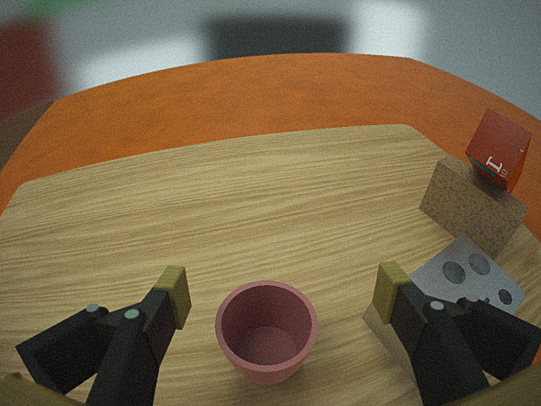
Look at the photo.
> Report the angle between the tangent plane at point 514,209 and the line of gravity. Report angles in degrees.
89
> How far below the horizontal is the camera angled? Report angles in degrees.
41
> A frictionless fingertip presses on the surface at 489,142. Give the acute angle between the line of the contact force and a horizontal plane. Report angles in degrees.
29
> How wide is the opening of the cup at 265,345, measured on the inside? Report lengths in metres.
0.04
